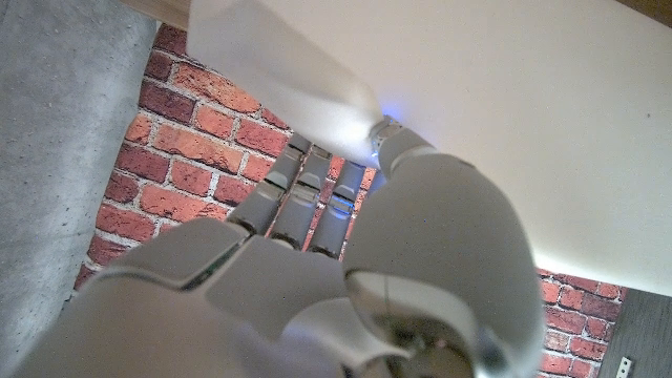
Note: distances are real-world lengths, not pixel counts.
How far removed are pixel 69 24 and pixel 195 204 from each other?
37.4 cm

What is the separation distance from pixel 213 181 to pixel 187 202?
0.246ft

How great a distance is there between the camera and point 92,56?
49.7 centimetres

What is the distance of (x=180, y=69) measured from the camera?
54.0 cm

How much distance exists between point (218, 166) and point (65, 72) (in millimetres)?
306

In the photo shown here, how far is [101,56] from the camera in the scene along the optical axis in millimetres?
513

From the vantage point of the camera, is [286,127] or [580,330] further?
[580,330]

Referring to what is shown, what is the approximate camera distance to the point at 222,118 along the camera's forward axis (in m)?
0.562

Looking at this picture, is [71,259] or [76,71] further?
[71,259]

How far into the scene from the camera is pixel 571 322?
76.7 centimetres

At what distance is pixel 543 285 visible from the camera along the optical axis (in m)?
0.740

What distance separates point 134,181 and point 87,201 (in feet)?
0.554

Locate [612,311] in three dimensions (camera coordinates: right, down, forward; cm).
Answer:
(91.9, 35.6, 79.1)

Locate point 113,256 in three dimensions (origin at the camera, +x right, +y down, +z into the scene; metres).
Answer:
(-0.522, 0.127, 0.539)

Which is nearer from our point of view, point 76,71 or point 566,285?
point 76,71

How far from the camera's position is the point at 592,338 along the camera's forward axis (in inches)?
30.89

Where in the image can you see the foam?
[494,116]

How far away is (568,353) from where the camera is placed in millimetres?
772
